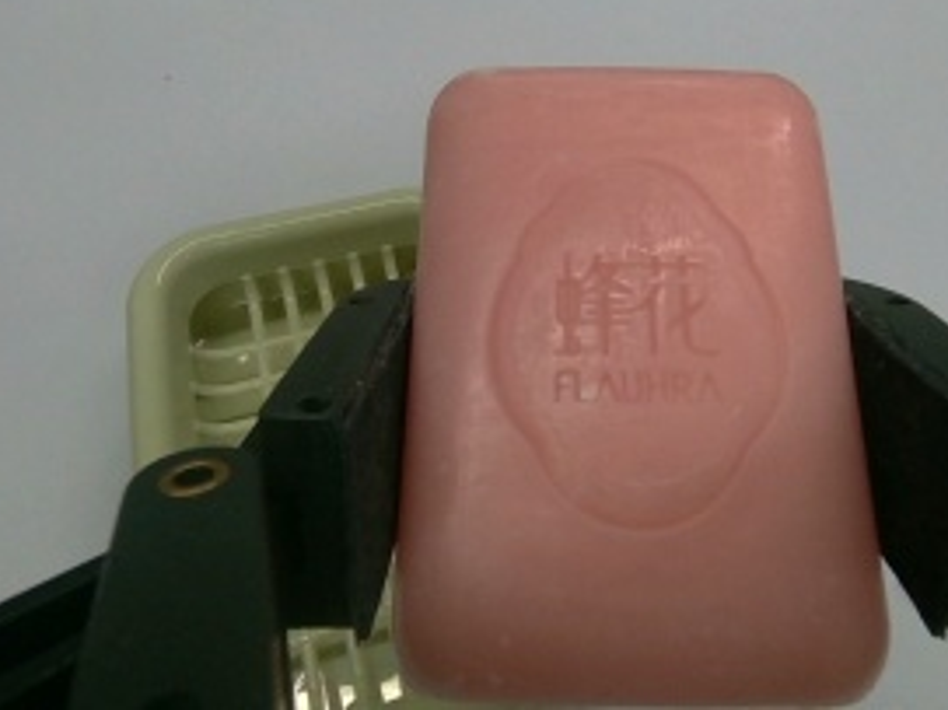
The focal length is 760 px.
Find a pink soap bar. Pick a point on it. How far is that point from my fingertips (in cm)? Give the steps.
Where the fingertips would meet: pixel (603, 341), depth ≈ 11.4 cm
Pink soap bar: pixel (638, 547), depth ≈ 6.9 cm
Forward = object depth - fingertip depth = 6.9 - 11.4 = -4.5 cm
Right of the fingertips ≈ -0.1 cm
Down from the fingertips ≈ 1.6 cm
Distance = √(forward² + right² + down²) = √((-4.5)² + (-0.1)² + 1.6²) = 4.8 cm
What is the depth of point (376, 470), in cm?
7.2
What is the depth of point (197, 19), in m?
0.262
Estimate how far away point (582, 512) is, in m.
0.070
